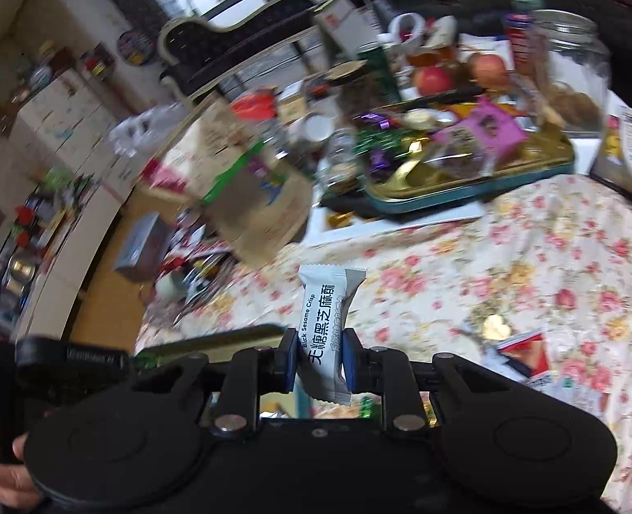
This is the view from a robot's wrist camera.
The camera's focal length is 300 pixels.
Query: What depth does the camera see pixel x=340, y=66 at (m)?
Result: 0.465 meters
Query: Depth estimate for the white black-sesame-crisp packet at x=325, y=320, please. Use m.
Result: 0.130 meters
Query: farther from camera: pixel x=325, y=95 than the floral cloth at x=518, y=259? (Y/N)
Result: Y
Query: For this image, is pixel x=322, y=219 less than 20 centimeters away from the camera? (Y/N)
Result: N
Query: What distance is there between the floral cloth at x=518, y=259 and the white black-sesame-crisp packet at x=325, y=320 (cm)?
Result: 25.5 centimeters
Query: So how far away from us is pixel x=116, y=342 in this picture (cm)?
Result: 107.3 centimeters
